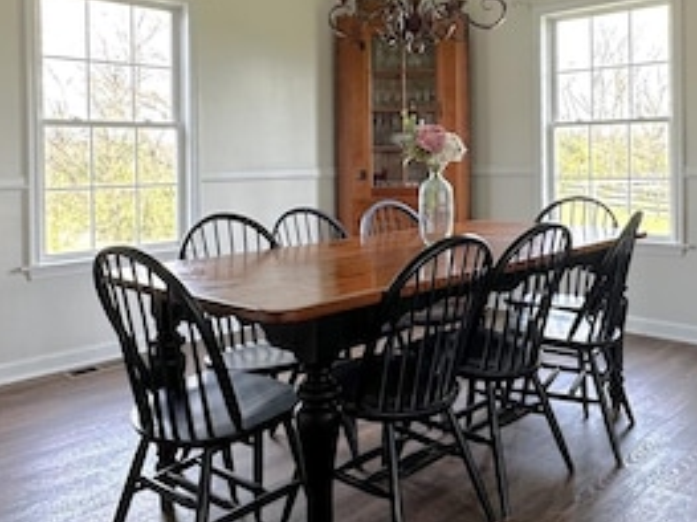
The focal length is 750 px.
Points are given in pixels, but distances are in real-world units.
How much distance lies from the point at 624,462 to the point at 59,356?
2946 mm

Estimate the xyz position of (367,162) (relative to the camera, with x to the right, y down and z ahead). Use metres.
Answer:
(0.14, -0.72, 5.29)

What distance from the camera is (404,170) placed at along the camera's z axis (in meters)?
5.37

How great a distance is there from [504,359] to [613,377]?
76 cm

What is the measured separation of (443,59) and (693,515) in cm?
347

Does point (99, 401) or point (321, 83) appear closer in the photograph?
point (99, 401)

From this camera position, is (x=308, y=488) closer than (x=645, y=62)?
Yes

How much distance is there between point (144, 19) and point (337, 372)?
2.83 m

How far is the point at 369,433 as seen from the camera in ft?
11.2

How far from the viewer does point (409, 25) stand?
2.92 metres

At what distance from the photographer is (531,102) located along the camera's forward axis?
5.03 metres

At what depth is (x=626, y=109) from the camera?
15.2 ft

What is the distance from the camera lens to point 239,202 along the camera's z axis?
491cm

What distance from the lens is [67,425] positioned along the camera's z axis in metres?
3.48

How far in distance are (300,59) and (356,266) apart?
288 centimetres

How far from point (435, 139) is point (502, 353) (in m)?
0.91

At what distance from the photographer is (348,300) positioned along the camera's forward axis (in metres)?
2.12

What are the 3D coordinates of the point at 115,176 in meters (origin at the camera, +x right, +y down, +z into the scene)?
(-1.34, -0.52, 4.42)

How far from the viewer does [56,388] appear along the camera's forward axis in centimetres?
399

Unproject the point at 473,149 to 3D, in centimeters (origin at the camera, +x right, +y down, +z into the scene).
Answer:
(92, -84, 541)

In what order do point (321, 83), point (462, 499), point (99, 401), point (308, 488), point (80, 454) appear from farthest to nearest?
point (321, 83), point (99, 401), point (80, 454), point (462, 499), point (308, 488)

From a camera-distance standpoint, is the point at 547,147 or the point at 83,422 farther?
the point at 547,147

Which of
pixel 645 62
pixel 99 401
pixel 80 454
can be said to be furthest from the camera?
pixel 645 62
